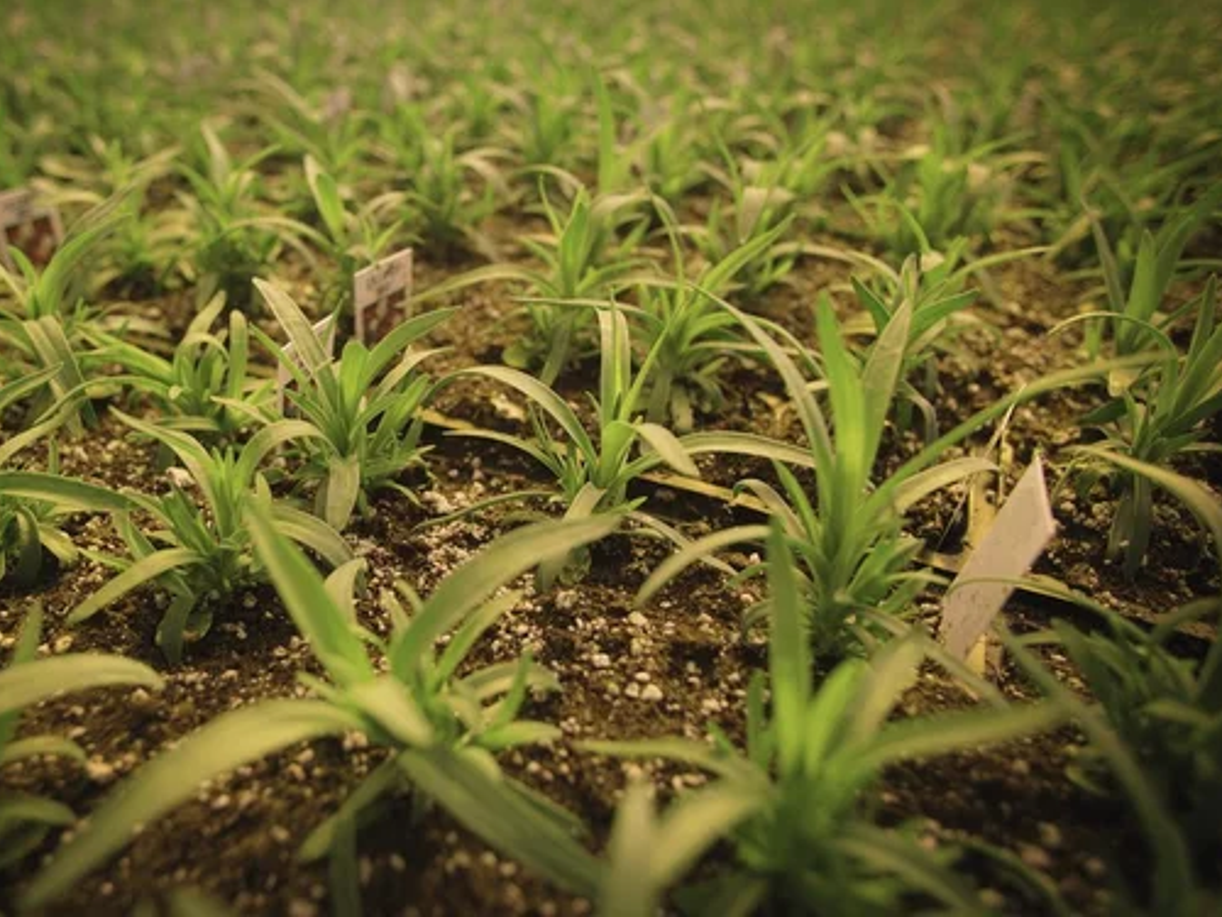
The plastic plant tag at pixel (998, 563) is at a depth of 22.0 cm.
